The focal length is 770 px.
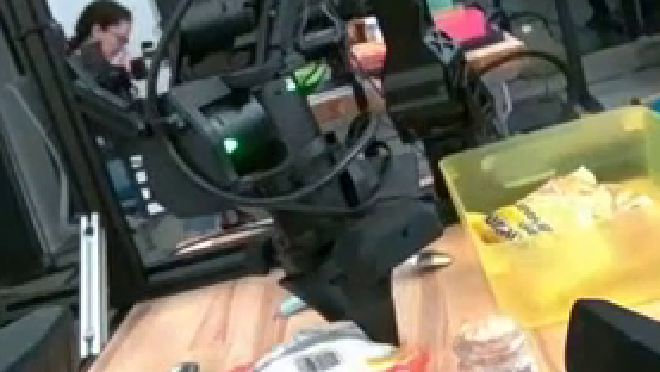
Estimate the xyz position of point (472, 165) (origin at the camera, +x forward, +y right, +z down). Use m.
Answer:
(0.728, 0.130, -0.018)

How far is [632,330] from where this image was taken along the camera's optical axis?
0.096 m

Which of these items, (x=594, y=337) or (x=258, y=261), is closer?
(x=594, y=337)

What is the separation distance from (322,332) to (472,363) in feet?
0.524

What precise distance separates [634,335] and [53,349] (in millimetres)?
70

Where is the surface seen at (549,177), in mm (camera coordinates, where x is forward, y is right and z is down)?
(717, 197, -7)

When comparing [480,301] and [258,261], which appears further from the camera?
[258,261]

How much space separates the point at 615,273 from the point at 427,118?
259 mm

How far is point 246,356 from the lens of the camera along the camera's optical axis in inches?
24.14

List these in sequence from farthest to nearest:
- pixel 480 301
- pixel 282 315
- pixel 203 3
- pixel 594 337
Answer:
pixel 282 315 → pixel 480 301 → pixel 203 3 → pixel 594 337

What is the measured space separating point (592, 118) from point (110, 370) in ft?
1.581

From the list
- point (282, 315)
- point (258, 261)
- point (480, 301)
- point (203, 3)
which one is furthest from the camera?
point (258, 261)

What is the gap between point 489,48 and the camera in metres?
1.782

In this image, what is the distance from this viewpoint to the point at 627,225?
1.645ft

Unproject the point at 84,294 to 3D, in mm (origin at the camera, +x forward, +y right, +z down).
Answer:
(749, -245, 108)

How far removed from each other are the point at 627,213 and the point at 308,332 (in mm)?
232

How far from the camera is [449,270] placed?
2.192 feet

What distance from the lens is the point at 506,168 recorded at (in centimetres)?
72.5

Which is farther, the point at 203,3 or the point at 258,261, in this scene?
the point at 258,261

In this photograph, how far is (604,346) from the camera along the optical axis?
0.328ft

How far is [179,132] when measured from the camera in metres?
0.434

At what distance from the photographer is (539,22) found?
4253 millimetres

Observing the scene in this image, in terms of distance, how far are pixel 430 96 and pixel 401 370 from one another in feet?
0.981
